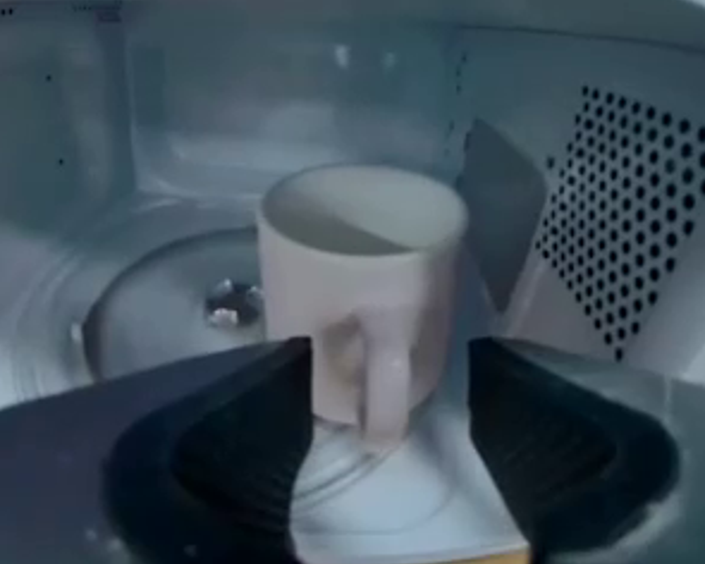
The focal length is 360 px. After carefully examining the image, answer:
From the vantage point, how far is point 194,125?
28.9 centimetres

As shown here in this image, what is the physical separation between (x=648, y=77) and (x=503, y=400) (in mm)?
91

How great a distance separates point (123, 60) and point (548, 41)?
32.0 centimetres

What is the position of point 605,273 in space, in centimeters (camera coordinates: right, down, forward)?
(7.2, 0.2, 9.1)

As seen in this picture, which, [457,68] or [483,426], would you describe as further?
[457,68]

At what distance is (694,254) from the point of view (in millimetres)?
58

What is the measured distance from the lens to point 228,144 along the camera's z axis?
30.1cm

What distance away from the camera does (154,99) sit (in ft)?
0.89

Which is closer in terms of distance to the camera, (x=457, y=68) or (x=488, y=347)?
(x=488, y=347)

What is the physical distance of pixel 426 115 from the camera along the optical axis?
0.28 meters

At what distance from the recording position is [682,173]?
59 millimetres

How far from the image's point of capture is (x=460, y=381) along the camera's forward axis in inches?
7.45

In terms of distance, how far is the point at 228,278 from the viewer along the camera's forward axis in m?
0.24

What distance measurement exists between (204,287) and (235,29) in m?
0.20

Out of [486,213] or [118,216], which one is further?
[118,216]

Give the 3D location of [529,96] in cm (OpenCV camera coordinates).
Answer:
(7.7, -7.6, 12.8)

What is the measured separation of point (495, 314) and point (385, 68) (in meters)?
0.21
